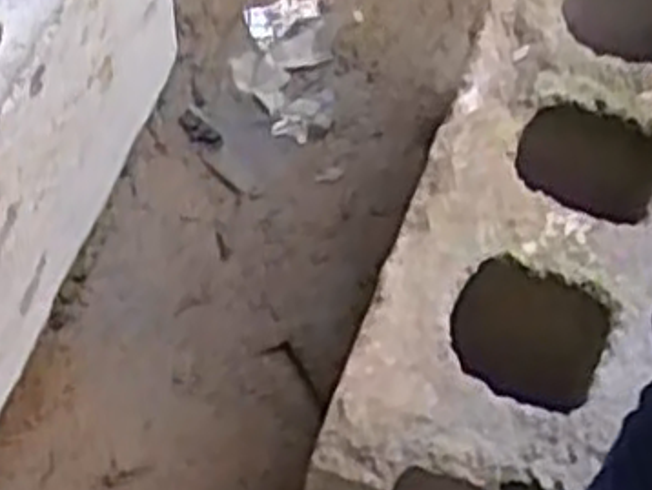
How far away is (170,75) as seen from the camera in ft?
2.845

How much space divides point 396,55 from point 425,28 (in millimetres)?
38

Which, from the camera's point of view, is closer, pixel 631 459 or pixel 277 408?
pixel 631 459

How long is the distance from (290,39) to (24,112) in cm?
33.1

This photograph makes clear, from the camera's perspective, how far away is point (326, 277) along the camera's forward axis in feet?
2.627

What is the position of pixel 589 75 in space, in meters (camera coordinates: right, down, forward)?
(0.136, -0.088, 0.654)

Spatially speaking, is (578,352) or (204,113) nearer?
(578,352)

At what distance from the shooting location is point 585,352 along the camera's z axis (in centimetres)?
61.5

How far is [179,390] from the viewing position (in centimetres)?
74.8

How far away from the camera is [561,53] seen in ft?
2.162

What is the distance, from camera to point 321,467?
540 mm

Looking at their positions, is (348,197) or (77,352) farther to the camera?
(348,197)

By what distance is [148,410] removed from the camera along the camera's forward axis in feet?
2.415

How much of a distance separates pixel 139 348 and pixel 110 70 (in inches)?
6.93

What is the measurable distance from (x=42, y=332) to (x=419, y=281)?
289 mm

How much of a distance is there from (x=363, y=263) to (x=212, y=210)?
0.109 meters

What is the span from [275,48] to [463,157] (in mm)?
332

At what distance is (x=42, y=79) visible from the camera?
63.8 centimetres

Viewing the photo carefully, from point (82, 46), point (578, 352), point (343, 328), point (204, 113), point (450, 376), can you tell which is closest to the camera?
point (450, 376)

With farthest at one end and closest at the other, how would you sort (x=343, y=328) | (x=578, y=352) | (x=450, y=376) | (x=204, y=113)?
(x=204, y=113) → (x=343, y=328) → (x=578, y=352) → (x=450, y=376)

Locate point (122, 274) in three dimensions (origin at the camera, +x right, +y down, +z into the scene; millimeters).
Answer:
(-131, 19, 777)

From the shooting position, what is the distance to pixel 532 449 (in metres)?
0.538

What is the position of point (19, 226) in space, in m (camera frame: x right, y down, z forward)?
(-0.173, -0.010, 0.677)
